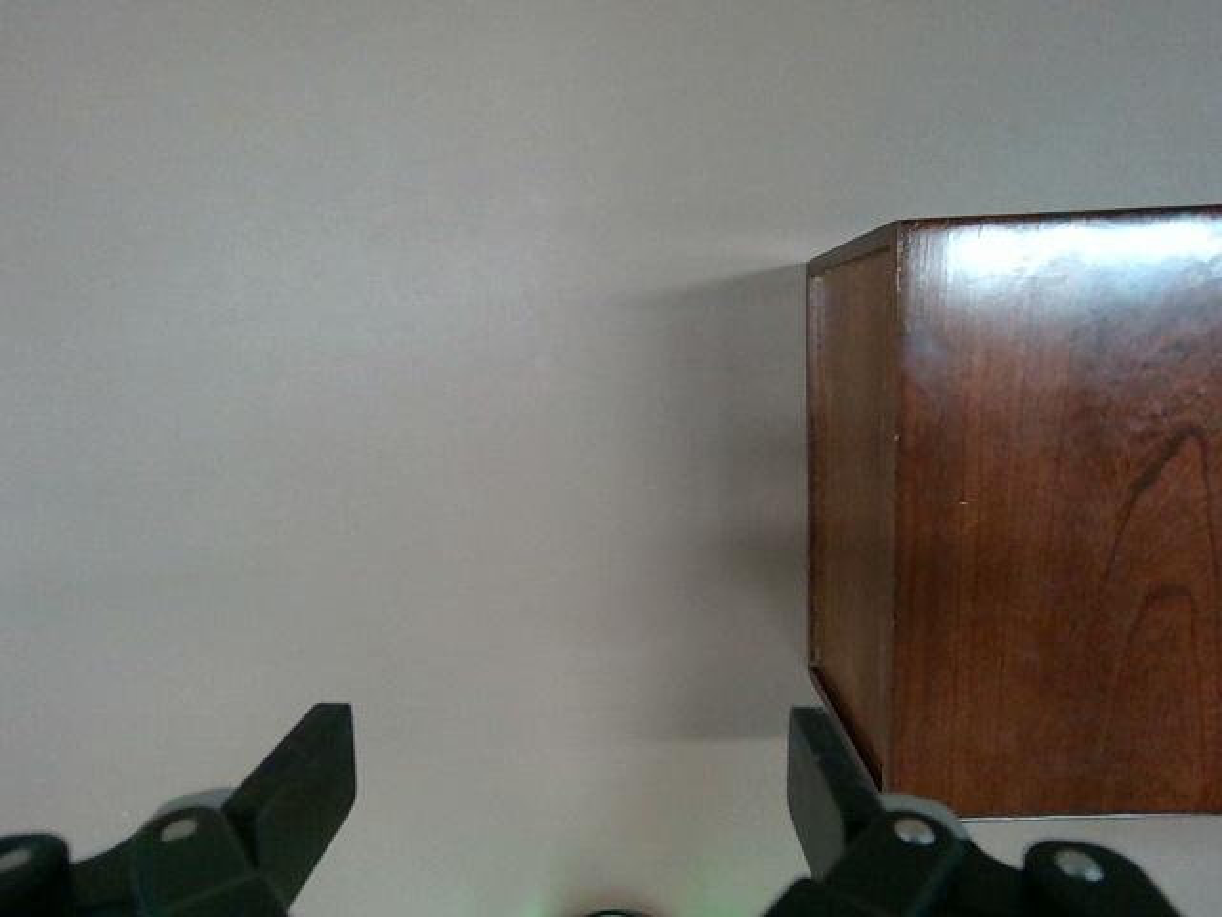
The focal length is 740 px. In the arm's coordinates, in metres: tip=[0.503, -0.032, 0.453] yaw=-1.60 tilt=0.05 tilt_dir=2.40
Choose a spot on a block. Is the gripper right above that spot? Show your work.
Block: at (1016, 371)
Spot straight below the gripper: (622, 473)
Offset right in the image ≈ 0.217 m
Offset up in the image ≈ 0.078 m
Image right, in the arm's axes = (cos(yaw), sin(yaw)) = (cos(-1.60), sin(-1.60)) = (-0.029, -1.000)
Image up, in the arm's axes = (-sin(yaw), cos(yaw)) = (1.000, -0.029)
Move = offset right × image right + offset up × image up = 0.217 × (-0.029, -1.000) + 0.078 × (1.000, -0.029) = (0.072, -0.219) m
New position = tip + move = (0.503, -0.032) + (0.072, -0.219) = (0.575, -0.251) m
Length of the move = √(0.072² + (-0.219)²) = 0.231 m
Lined up (within 0.02 m)? 0.231 ≥ 0.02, so no
